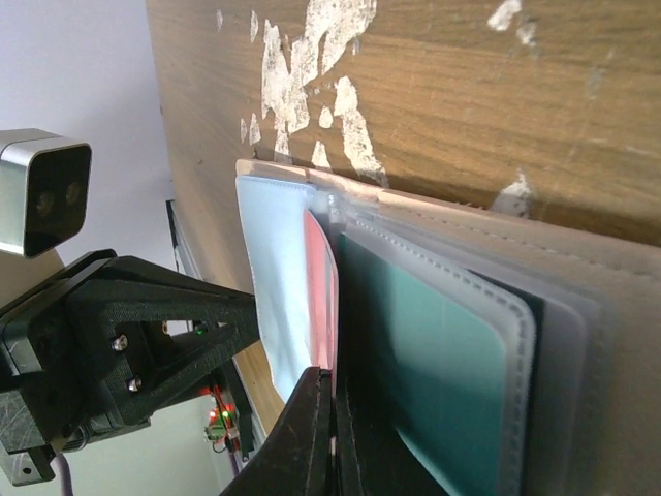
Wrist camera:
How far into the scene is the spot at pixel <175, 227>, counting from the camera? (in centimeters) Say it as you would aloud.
Sixty-three centimetres
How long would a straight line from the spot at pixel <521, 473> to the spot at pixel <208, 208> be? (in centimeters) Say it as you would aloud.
Twenty-eight centimetres
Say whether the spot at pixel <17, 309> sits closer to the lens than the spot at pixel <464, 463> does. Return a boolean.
False
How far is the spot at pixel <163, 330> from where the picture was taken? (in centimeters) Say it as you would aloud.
Twenty centimetres
